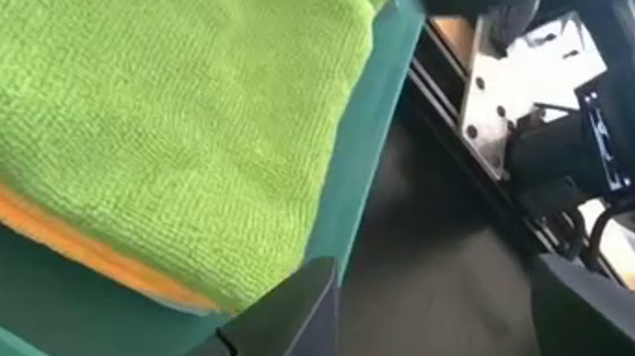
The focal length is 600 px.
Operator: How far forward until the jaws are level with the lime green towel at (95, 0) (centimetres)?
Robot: 8.5 centimetres from the fingertips.
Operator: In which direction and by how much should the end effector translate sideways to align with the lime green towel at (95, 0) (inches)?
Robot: Should be 3.7 inches to the left.
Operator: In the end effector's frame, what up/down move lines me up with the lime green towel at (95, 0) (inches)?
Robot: Move 1.8 inches up.
